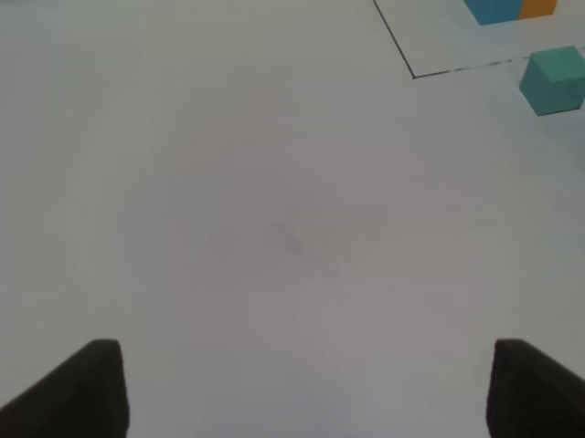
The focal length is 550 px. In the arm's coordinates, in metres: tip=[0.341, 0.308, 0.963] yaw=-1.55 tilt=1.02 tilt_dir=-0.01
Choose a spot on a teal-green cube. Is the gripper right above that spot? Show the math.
Teal-green cube: at (553, 81)
Where the gripper would land: below the image
Error right in the image ≈ 0.221 m
Error up in the image ≈ 0.315 m
Image right, in the arm's axes = (cos(yaw), sin(yaw)) = (cos(-1.55), sin(-1.55)) = (0.021, -1.000)
Image up, in the arm's axes = (-sin(yaw), cos(yaw)) = (1.000, 0.021)
Move = error right · image right + error up · image up = 0.221 · (0.021, -1.000) + 0.315 · (1.000, 0.021) = (0.320, -0.214) m
Goal = tip + move = (0.341, 0.308) + (0.320, -0.214) = (0.661, 0.094) m
Distance to move = √(0.320² + (-0.214)²) = 0.385 m
Lined up (within 0.02 m)? 0.385 ≥ 0.02, so no
